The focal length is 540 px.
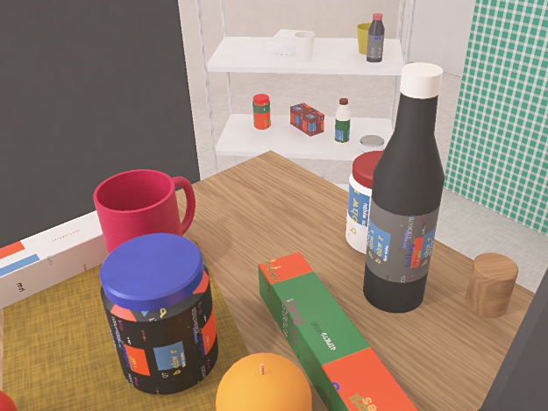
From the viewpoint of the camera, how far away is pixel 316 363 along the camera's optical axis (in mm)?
429

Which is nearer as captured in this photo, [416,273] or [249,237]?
[416,273]

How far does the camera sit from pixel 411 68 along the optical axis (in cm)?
41.2

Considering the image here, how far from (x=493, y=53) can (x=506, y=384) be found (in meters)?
1.70

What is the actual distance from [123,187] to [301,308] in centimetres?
22.2

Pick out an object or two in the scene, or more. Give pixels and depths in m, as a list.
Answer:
- jar (160,312): 0.393 m
- cylinder (491,284): 0.485 m
- bottle (406,197): 0.441 m

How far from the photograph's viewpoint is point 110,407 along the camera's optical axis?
43.9 centimetres

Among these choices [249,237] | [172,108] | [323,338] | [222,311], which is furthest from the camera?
[172,108]

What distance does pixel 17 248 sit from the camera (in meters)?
0.56

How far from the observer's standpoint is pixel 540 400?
377 millimetres

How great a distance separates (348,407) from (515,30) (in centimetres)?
171.8

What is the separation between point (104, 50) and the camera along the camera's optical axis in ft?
2.64

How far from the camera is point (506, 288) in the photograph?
0.49m

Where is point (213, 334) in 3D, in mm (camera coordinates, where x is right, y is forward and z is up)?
(-51, 450, -108)

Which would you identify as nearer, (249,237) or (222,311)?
(222,311)

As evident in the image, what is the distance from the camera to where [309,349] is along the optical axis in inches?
17.12

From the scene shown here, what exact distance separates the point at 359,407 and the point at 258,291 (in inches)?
7.40

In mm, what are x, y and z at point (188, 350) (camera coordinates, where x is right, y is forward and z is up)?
(-67, 422, -113)
